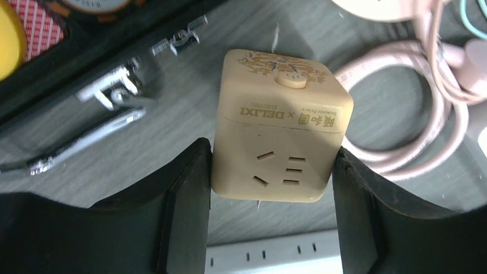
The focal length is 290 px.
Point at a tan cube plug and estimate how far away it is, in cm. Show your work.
Location: (285, 101)
Endpoints: (217, 121), (343, 136)
Size in pixels = √((343 - 217)² + (136 - 121)²) = 127 px
Actual size ≈ 5.4 cm
Depth = focal length × actual size / size in pixels = 290 × 5.4 / 127 = 12.3 cm
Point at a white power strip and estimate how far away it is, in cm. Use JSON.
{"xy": [305, 254], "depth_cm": 23.6}
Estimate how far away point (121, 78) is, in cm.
13.1
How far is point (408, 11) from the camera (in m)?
0.140
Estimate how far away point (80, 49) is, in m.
0.124
